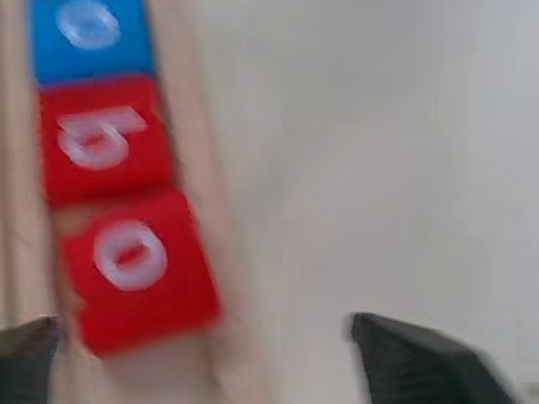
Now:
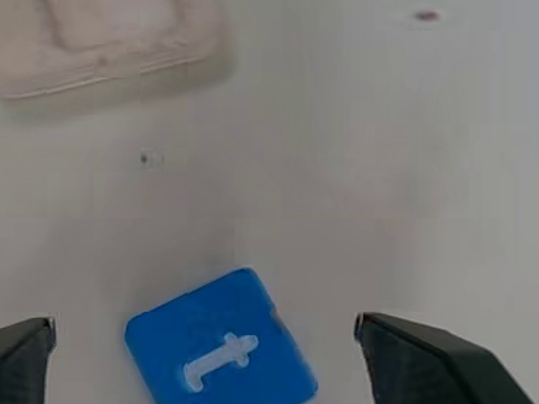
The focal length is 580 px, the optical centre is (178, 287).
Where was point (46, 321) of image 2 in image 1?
on the gripper
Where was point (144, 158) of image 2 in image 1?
out of view
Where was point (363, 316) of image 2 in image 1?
on the gripper
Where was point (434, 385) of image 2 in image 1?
on the gripper
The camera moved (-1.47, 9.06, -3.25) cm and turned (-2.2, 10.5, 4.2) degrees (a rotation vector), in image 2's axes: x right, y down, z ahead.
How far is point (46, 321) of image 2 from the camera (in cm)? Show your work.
Match in image 1: it moves with the camera, so can't triangulate
Depth by eye ≈ 10.4 cm
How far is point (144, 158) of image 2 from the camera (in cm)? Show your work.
Match in image 1: out of view, so can't triangulate
Depth by eye ≈ 14.9 cm
